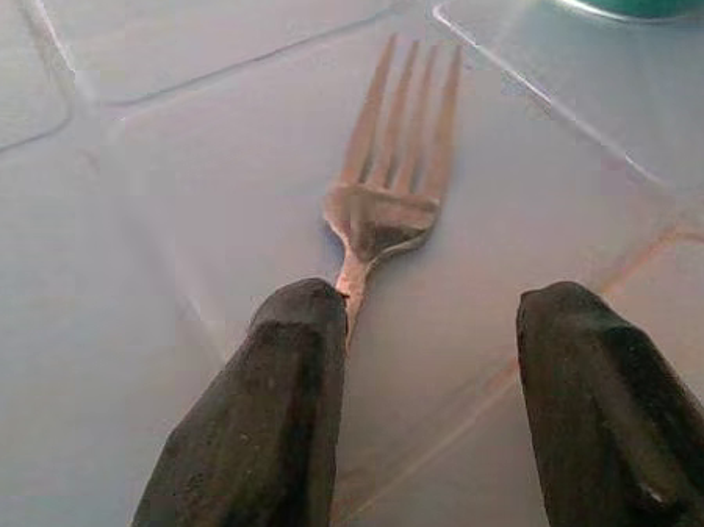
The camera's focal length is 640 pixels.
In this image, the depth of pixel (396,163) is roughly 14.0 centimeters.
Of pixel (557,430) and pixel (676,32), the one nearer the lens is pixel (557,430).
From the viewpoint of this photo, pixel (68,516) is 9.0 centimeters away.
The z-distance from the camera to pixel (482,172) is 14.0 centimeters.
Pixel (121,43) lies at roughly 17.1 centimeters from the camera.
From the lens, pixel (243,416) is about 7.0 centimeters away.
